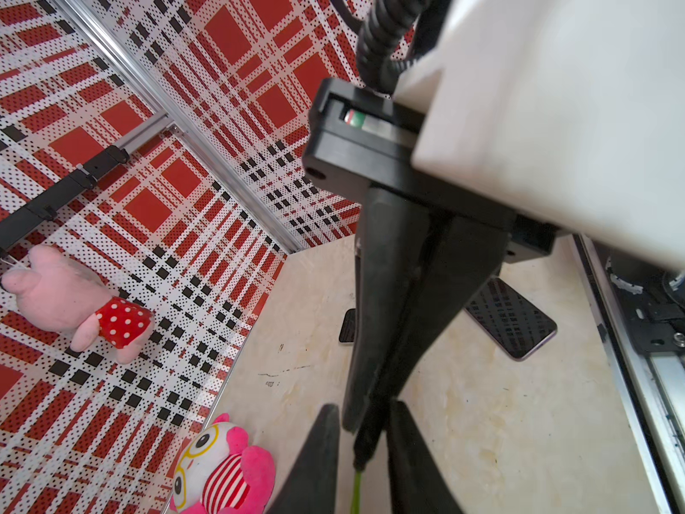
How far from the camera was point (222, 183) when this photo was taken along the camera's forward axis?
32.14 inches

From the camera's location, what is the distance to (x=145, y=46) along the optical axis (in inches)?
25.24

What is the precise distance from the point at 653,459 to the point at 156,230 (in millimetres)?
854

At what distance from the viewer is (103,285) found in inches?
19.96

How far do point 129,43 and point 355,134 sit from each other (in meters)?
0.823

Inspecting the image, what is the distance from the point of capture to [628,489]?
246 millimetres

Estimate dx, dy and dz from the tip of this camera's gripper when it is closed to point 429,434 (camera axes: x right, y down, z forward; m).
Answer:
(0.108, 0.167, 0.276)

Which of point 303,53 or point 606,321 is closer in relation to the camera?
point 606,321

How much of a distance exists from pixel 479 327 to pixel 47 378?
696mm

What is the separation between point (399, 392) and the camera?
0.326 ft

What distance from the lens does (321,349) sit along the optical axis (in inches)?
22.96

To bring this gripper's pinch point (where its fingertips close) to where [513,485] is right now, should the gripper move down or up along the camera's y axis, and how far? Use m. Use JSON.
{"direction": "down", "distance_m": 0.174}

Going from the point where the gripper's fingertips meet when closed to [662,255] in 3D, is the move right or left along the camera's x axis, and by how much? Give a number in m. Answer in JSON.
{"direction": "right", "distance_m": 0.035}

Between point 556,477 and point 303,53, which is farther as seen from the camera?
point 303,53

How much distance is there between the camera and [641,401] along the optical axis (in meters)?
0.276

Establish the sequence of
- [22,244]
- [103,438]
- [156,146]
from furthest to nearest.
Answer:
[156,146]
[103,438]
[22,244]

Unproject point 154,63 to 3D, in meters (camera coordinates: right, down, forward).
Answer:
(-0.413, -0.402, 0.663)

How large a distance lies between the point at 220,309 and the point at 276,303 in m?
0.141

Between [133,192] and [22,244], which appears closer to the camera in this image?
[22,244]

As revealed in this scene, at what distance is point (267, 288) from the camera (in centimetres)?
88.3

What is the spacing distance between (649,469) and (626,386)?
0.238 ft

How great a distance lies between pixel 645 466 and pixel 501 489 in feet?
0.428

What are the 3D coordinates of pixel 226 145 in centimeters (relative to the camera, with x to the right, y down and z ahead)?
(-30.0, -27.3, 77.2)

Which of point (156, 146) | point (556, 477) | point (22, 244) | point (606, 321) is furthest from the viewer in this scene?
point (156, 146)

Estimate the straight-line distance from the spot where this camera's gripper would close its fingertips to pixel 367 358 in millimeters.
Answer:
18

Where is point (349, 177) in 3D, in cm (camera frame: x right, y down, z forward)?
(0.3, -2.4, 9.2)

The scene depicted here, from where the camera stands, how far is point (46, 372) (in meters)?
0.505
